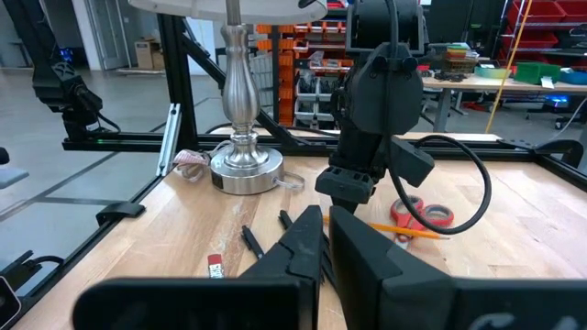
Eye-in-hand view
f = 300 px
hey which is further back, pixel (402,120) or pixel (171,97) Answer: pixel (171,97)
If you stretched a string from pixel (473,230) straight to pixel (402,120), how long would it be? Round it. Answer: about 23 cm
Length of the straight line joining pixel (171,97) and pixel (127,50)? Round it. Answer: about 562 cm
Length of the straight line joining pixel (182,162) and pixel (510,158)? Round it. Answer: about 63 cm
Depth to pixel (473,230), please. Round it. Answer: about 39 cm
How far away from the viewer does pixel (182,162) sit? Round it. Answer: about 50 cm
